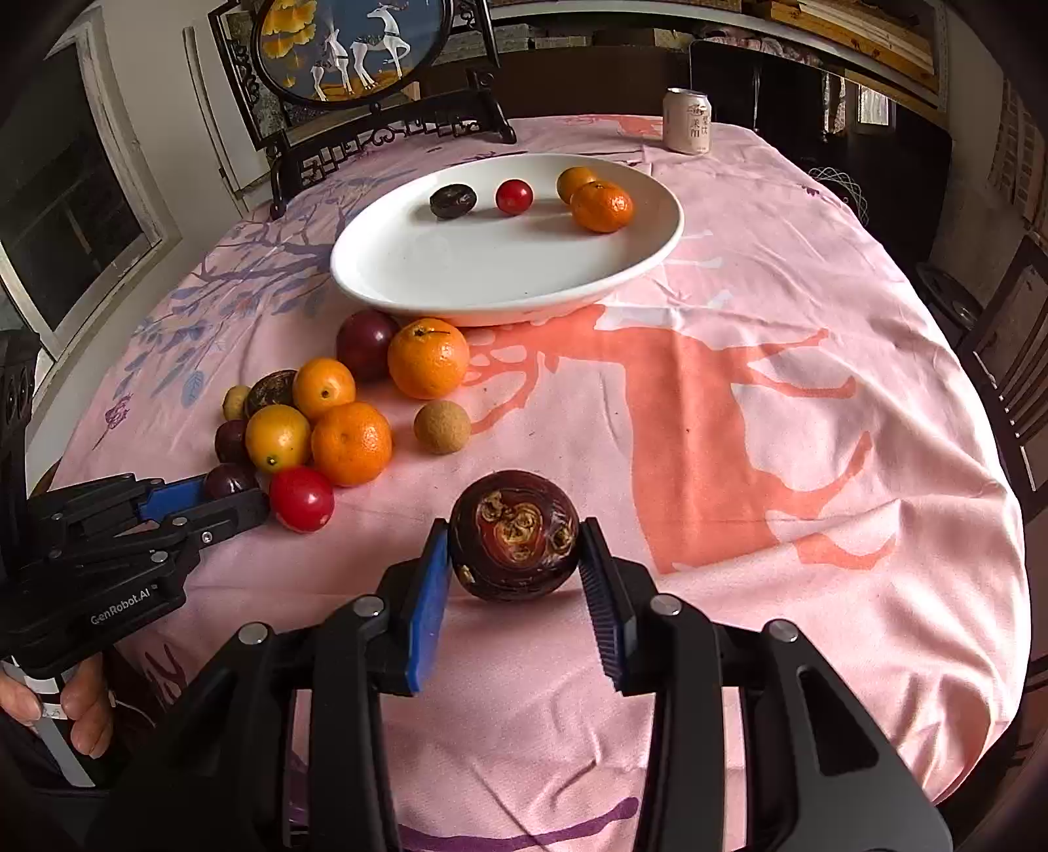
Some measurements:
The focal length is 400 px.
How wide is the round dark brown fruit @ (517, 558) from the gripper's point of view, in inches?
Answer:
The round dark brown fruit @ (517, 558): about 1.4 in.
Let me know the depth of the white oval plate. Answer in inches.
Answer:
Roughly 9.7 in from the viewpoint.
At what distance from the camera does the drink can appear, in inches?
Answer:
That's 14.2 in.
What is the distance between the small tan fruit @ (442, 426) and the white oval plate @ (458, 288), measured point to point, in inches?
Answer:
Estimated: 4.6 in.
